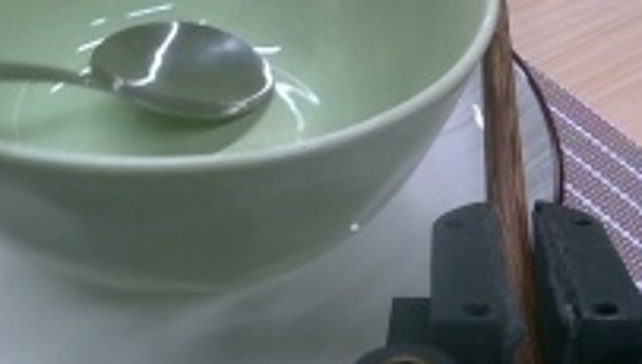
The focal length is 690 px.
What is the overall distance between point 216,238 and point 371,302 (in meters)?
0.064

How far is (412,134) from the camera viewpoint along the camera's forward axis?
4.38 inches

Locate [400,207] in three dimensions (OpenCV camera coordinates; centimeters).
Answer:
(2.3, 0.7, 19.3)

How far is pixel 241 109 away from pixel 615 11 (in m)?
0.178

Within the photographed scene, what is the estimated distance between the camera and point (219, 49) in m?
0.194

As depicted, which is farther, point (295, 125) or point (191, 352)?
point (295, 125)

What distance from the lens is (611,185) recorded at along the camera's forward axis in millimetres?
206

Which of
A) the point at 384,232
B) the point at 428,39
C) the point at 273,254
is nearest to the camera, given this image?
the point at 273,254

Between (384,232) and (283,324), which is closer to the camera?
(283,324)

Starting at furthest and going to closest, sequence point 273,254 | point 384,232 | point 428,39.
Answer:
point 384,232, point 428,39, point 273,254

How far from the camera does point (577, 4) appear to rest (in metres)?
0.278

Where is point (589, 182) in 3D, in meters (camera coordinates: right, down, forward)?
(0.085, 0.000, 0.206)

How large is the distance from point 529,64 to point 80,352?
17.5 cm

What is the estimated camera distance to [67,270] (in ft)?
0.437

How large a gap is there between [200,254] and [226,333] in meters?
0.047

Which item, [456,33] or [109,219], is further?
[456,33]

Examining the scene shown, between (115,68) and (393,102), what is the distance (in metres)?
0.068

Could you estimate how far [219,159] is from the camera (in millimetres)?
99

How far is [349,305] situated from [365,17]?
0.237 feet

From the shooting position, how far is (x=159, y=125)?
0.188 meters

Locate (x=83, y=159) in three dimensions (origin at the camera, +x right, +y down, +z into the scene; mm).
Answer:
(-30, -3, 96)

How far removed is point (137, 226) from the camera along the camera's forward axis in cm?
10.9

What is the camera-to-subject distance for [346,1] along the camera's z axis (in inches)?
7.08
